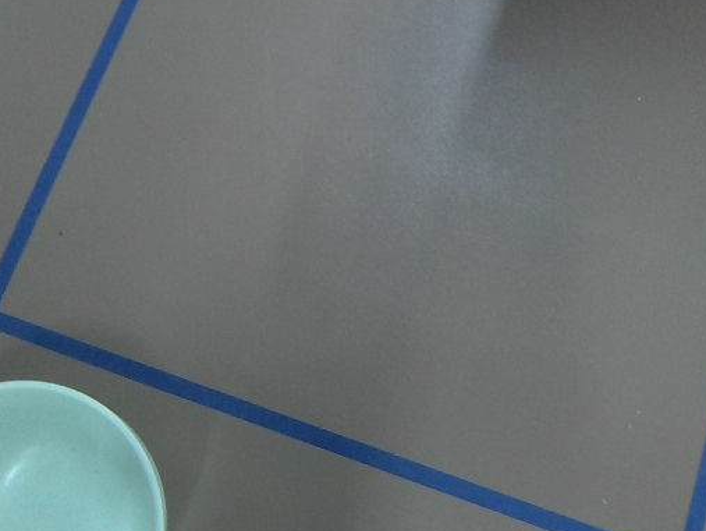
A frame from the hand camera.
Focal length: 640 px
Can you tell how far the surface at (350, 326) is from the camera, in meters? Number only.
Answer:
0.360
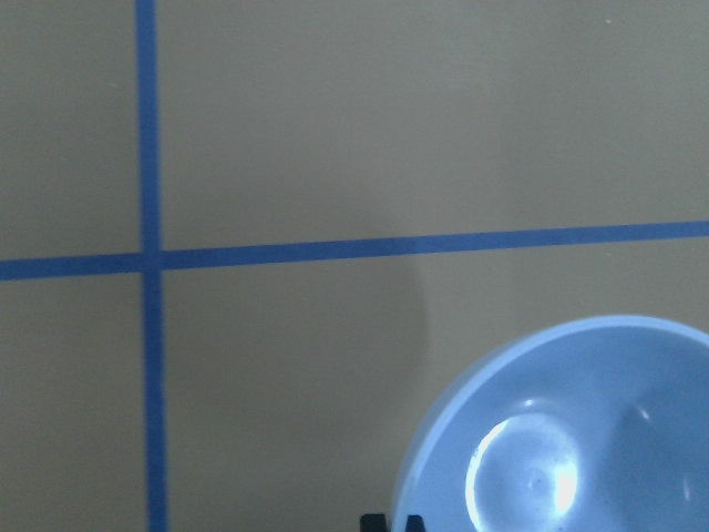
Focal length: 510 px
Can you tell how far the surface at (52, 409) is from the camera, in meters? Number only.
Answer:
0.249
